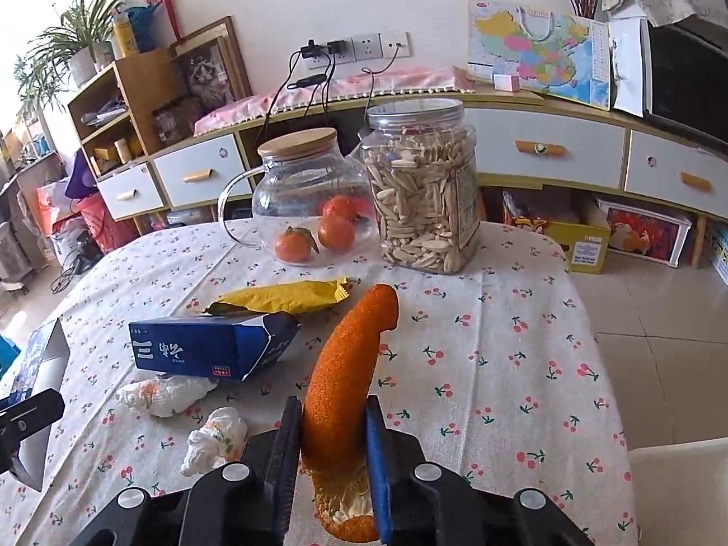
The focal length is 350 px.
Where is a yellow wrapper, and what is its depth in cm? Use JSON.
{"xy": [278, 296], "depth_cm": 27.3}
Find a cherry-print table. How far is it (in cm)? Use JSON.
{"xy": [502, 361], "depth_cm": 22.5}
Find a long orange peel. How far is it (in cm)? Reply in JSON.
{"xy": [346, 372], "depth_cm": 11.1}
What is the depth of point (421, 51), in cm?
76.6
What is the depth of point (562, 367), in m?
0.211
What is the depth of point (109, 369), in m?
0.304
